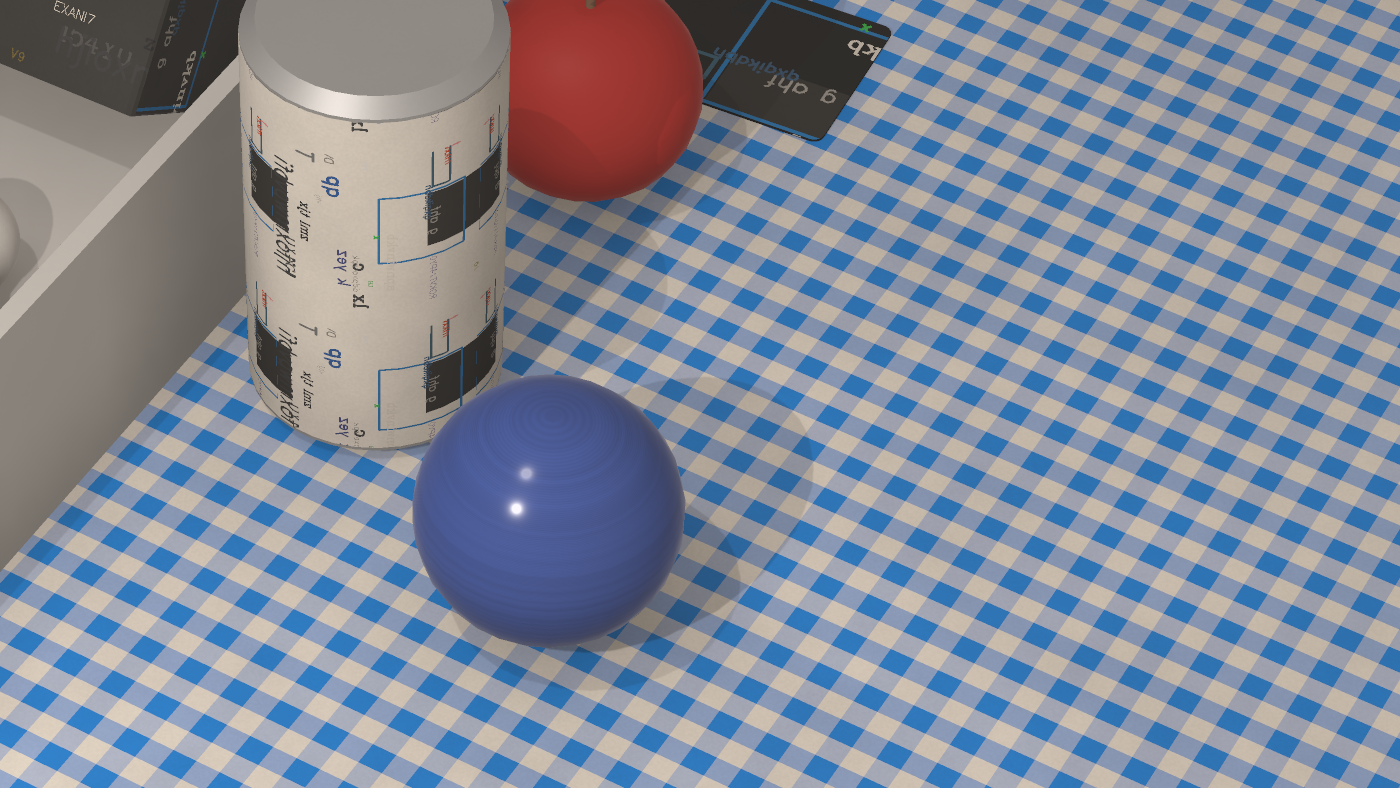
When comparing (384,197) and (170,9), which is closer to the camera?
(384,197)

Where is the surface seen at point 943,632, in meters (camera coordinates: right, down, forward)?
(0.061, 0.060, 1.108)

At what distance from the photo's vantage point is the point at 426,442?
1139mm

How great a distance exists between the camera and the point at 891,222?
1.212 meters

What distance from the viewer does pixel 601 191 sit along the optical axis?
1188mm

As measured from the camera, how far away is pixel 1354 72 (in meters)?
1.265

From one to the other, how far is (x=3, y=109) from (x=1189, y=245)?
328 mm

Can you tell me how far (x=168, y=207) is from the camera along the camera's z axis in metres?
1.116

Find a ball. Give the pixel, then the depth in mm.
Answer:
(548, 511), 1051 mm

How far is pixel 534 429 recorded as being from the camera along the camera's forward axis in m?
1.058

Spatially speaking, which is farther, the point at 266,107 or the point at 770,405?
the point at 770,405

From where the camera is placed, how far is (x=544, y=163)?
1.180 m

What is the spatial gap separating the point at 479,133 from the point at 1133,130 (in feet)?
0.794

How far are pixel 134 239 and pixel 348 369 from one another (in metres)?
0.063

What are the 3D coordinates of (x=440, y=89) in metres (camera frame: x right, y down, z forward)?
(-0.062, -0.073, 1.059)

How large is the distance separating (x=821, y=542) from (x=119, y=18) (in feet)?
0.762

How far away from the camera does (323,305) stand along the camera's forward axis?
1102 millimetres
